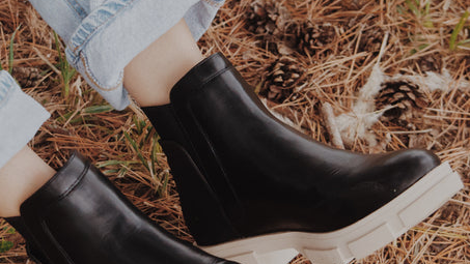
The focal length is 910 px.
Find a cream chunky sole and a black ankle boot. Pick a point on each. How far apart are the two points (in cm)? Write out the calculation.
Cream chunky sole: pixel (352, 234), depth ≈ 81.3 cm
Black ankle boot: pixel (284, 178), depth ≈ 82.7 cm
Gap in the image plane ≈ 7.7 cm
Depth gap = 82.7 − 81.3 = 1.4 cm
Total distance = √(gap in the image plane² + depth gap²) = √(7.7² + 1.4²) = 7.8 cm
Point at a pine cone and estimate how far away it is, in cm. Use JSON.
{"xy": [401, 103], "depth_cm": 100.6}
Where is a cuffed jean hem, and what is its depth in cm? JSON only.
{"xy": [143, 18], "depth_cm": 75.2}
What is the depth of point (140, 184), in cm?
98.0
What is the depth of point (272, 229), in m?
0.855
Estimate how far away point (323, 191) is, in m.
0.818
